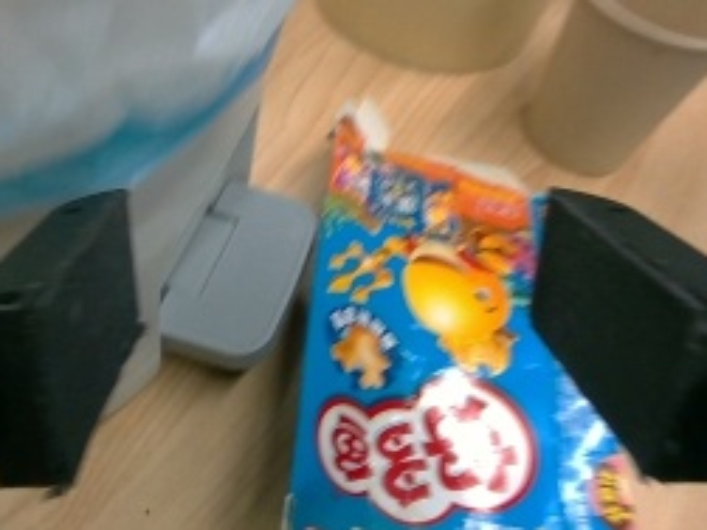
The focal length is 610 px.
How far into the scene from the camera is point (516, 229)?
25.6cm

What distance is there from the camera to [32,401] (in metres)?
0.070

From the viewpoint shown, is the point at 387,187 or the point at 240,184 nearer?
the point at 240,184

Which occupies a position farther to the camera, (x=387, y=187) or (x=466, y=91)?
(x=466, y=91)

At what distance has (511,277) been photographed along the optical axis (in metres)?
0.240

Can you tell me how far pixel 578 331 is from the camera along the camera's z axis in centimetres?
9.8

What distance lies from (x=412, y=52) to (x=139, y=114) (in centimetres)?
26.6

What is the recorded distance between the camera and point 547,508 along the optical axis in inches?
7.49

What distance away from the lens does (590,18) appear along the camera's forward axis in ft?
0.848

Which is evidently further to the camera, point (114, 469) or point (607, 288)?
point (114, 469)

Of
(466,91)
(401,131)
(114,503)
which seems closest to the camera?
(114,503)

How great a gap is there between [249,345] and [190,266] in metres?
0.035

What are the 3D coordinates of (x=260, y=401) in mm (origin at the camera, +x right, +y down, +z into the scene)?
(-33, 47, 211)

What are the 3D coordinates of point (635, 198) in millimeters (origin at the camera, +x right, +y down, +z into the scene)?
(138, -33, 314)

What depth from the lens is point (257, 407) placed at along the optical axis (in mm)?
210

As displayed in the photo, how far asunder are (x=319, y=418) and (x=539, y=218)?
13.7 cm

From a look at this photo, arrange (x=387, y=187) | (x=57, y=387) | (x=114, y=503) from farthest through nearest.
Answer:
(x=387, y=187)
(x=114, y=503)
(x=57, y=387)

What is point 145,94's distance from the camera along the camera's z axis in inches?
3.47

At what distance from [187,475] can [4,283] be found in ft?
0.455

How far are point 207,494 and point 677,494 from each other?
16.3 centimetres

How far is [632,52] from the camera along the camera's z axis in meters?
0.254

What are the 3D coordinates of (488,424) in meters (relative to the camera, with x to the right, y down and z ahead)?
(0.043, 0.051, 0.202)
